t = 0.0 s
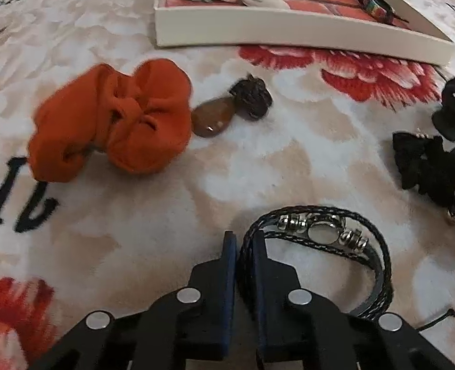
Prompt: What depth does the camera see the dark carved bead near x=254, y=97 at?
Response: It's 0.169 meters away.

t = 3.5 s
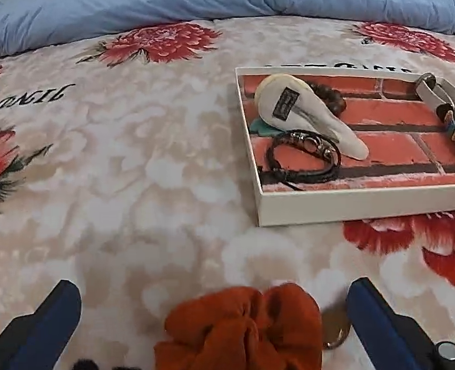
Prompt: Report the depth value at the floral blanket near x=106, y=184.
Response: It's 0.295 meters away.

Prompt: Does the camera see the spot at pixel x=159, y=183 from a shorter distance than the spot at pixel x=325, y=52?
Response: Yes.

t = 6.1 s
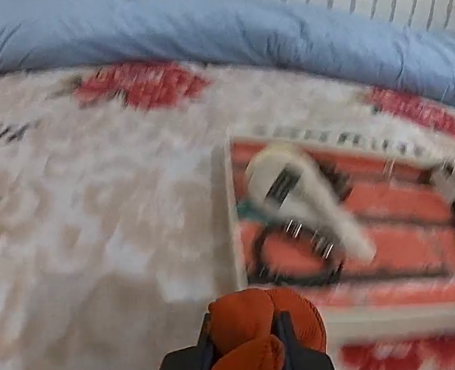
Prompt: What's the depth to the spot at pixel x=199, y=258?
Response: Looks like 0.258 meters.

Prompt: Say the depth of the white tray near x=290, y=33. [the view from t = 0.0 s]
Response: About 0.221 meters from the camera.

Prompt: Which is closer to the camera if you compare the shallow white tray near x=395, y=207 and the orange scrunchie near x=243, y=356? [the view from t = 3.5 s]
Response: The orange scrunchie is closer.

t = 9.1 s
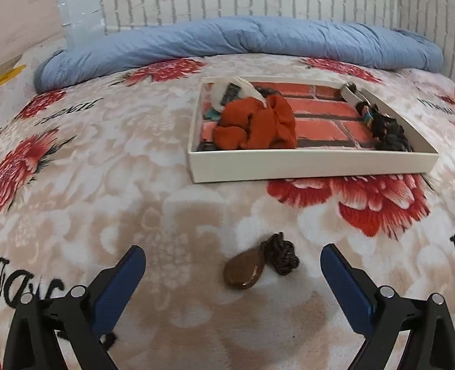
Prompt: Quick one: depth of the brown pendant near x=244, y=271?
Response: About 0.137 meters from the camera.

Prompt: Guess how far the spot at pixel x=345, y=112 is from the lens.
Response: I'd say 0.316 meters.

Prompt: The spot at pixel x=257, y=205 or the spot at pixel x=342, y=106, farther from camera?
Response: The spot at pixel x=342, y=106 is more distant.

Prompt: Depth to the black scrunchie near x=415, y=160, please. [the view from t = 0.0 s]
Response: About 0.147 meters from the camera.

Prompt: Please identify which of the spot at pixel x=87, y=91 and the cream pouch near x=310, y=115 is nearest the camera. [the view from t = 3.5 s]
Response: Pretty sure it's the cream pouch near x=310, y=115.

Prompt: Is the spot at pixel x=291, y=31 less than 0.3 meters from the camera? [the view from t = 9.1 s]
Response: No.

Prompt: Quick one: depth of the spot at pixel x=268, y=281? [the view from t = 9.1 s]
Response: Looks like 0.136 meters.

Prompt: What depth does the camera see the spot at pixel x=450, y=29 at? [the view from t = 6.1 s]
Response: Approximately 1.084 meters.

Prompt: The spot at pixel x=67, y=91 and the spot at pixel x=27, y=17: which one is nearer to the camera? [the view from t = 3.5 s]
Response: That's the spot at pixel x=67, y=91.

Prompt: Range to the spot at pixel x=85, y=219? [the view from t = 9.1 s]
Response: The camera is 0.174 meters from the spot at pixel x=85, y=219.

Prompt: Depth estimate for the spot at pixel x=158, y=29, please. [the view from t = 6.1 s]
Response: It's about 0.693 meters away.

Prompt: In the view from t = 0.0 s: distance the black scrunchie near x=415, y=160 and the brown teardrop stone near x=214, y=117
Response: About 0.126 meters, straight-line.

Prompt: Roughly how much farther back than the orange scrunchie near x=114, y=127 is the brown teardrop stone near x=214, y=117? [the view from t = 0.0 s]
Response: Something like 0.050 meters.

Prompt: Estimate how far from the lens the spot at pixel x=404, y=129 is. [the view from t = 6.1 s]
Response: Roughly 0.547 meters from the viewpoint.

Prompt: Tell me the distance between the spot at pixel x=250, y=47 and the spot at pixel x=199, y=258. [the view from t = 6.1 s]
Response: Somewhere around 0.595 meters.

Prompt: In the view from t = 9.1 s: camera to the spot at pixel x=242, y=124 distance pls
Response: 0.202 meters from the camera.

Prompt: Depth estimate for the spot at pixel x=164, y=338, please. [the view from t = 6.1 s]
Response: It's 0.197 meters away.

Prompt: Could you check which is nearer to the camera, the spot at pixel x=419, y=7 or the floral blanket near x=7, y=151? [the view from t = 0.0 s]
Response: The floral blanket near x=7, y=151 is the nearer one.

